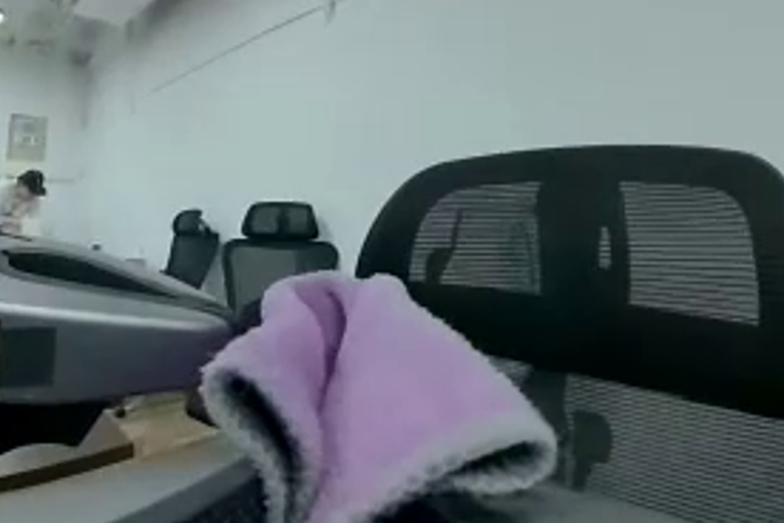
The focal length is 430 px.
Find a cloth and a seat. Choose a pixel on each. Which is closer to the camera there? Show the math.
Cloth: at (359, 410), depth ≈ 8.6 cm
Seat: at (276, 248), depth ≈ 191.9 cm
Comparison: 8.6 < 191.9
Answer: cloth
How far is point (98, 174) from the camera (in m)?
4.256
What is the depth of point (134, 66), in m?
3.681
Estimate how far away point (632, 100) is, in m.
1.087
